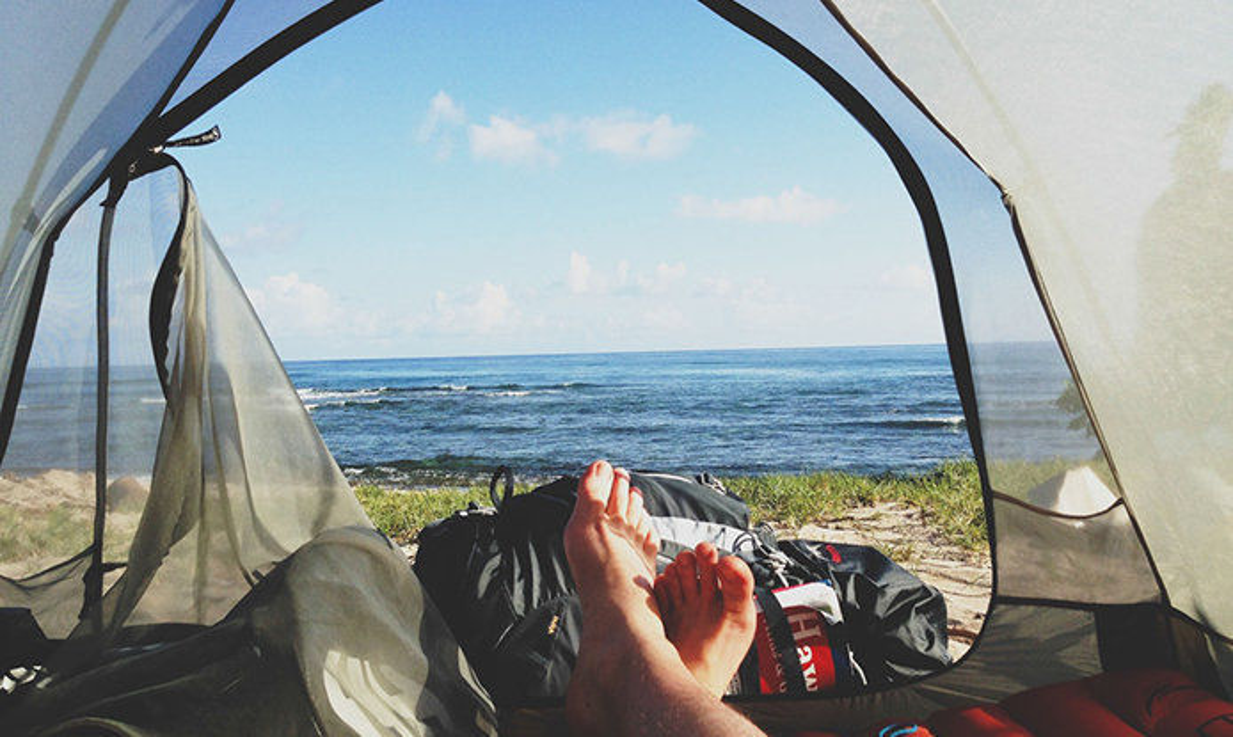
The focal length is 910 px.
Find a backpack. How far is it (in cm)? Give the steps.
Position in the image: (542, 606)
Edges: (414, 569), (942, 617)
Apparent span = sqrt((942 - 414)**2 + (617 - 569)**2) = 530 px
Real span ~ 65.0 cm
Depth = focal length * real span / apparent span = 910 * 65.0 / 530 = 111.6 cm
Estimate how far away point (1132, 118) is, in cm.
84.7
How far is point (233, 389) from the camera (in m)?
1.060
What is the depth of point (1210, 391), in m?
0.868
